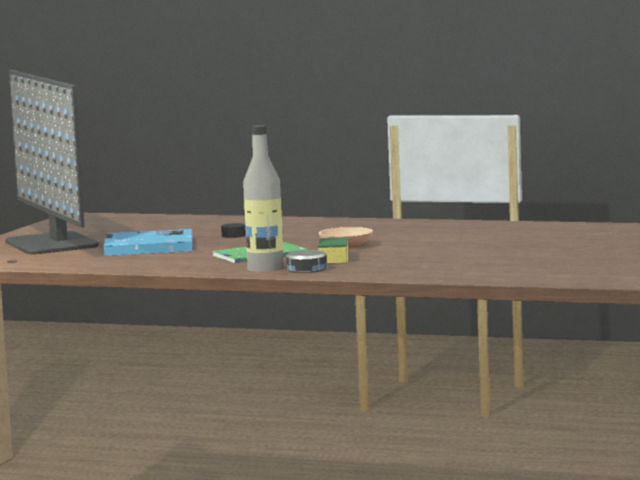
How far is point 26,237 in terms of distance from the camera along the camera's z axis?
5150 mm

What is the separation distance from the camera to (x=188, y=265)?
475.3 cm

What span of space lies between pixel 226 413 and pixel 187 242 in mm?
1936

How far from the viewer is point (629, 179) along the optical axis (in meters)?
7.435

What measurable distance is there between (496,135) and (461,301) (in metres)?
1.014

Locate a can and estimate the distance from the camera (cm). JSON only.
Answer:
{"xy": [306, 261], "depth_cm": 459.8}

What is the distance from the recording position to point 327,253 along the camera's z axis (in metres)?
4.694

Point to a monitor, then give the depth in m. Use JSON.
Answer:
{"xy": [48, 161], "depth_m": 5.035}

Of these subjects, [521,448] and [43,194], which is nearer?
[43,194]

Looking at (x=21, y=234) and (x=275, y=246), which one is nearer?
(x=275, y=246)

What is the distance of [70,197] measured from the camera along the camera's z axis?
16.099ft

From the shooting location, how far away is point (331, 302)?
7883 millimetres

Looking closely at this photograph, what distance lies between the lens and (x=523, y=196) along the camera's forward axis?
757.2 cm

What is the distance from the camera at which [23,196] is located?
5.258m

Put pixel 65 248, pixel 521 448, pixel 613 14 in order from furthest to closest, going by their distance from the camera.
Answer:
pixel 613 14
pixel 521 448
pixel 65 248

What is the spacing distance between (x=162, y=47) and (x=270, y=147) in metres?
0.533

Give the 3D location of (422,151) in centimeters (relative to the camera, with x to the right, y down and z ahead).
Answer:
(31.9, -27.6, 694.5)

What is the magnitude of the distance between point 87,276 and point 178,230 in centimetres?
40.8

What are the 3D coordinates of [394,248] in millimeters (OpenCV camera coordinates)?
(162, 18, 4852)
